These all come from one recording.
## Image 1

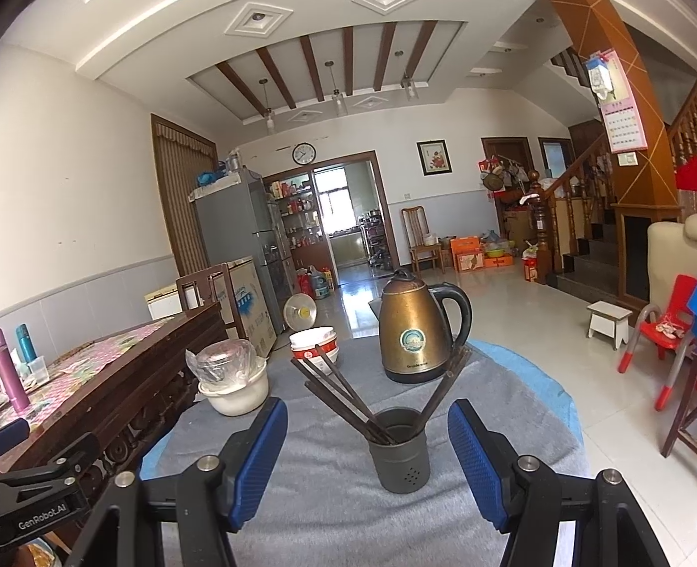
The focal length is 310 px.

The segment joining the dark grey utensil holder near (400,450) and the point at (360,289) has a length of 4.15 m.
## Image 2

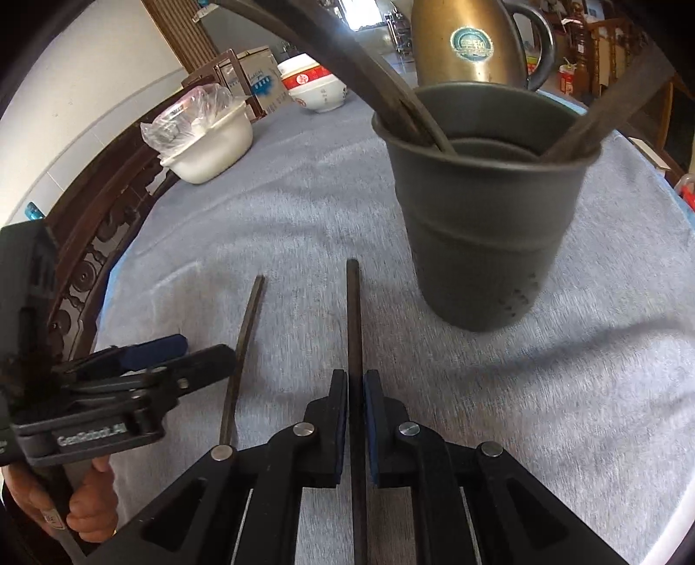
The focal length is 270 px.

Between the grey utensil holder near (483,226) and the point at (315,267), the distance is 0.13 m.
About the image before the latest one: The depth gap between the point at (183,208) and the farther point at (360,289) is 1.69 m.
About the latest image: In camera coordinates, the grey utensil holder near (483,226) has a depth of 0.07 m.
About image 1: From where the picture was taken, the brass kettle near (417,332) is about 0.61 m away.
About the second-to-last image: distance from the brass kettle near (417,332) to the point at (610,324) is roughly 1.65 m
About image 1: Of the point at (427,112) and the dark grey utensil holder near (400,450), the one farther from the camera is the point at (427,112).
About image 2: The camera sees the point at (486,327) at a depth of 0.12 m.
